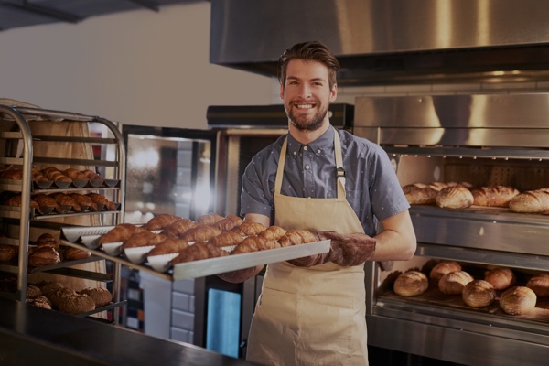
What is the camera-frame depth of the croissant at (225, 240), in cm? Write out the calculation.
Opposite edges: (207, 242), (243, 237)
Actual span across the view: about 10.2 cm
Span in pixels = sqrt((243 - 207)^2 + (242 - 237)^2) = 36 px
Focal length: about 610 px
Depth = focal length * actual span / span in pixels = 610 * 10.2 / 36 = 172.8 cm
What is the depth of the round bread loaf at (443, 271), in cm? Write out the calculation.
Opposite edges: (429, 277), (458, 263)
Actual span across the view: about 17.1 cm
Span in pixels = sqrt((458 - 429)^2 + (277 - 263)^2) = 32 px
Depth = focal length * actual span / span in pixels = 610 * 17.1 / 32 = 326.0 cm
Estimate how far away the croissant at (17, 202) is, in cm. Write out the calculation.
Opposite edges: (5, 202), (40, 208)
Actual span across the view: about 13.1 cm
Span in pixels = sqrt((40 - 5)^2 + (208 - 202)^2) = 36 px
Depth = focal length * actual span / span in pixels = 610 * 13.1 / 36 = 222.0 cm
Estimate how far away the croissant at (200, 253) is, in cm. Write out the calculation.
Opposite edges: (171, 261), (228, 252)
Actual span across the view: about 13.6 cm
Span in pixels = sqrt((228 - 171)^2 + (261 - 252)^2) = 58 px
Depth = focal length * actual span / span in pixels = 610 * 13.6 / 58 = 143.0 cm
